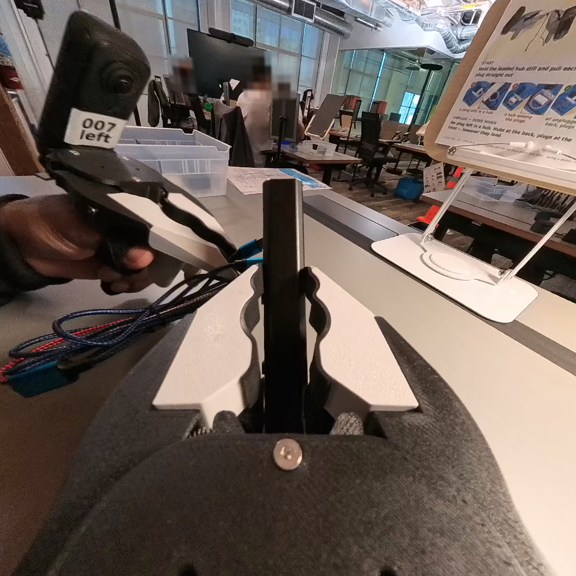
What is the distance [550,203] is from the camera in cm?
159.2

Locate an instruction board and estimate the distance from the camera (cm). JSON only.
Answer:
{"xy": [514, 78], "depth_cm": 33.1}

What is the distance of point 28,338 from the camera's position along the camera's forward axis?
0.208 meters

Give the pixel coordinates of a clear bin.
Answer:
(174, 159)

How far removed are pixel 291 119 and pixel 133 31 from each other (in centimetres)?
534.8

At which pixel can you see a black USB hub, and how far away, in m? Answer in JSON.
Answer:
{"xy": [282, 237], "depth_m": 0.137}

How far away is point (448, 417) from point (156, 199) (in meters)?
0.240

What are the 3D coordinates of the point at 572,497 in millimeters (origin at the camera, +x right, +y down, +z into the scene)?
(197, 145, 167)

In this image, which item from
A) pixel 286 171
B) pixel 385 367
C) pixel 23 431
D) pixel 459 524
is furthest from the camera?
pixel 286 171

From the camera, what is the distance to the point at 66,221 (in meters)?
0.177

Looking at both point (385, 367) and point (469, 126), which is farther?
point (469, 126)

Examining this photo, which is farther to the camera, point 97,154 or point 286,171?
point 286,171

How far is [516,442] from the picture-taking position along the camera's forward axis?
0.632 ft

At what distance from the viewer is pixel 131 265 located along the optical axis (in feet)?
0.576

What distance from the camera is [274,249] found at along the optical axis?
13.7cm

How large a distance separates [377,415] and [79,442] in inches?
7.77

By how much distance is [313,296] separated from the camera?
0.351ft

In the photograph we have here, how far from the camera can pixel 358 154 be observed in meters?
3.885

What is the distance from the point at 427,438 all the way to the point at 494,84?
1.685 feet

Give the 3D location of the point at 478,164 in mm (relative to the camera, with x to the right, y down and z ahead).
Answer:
(287, -186, 364)
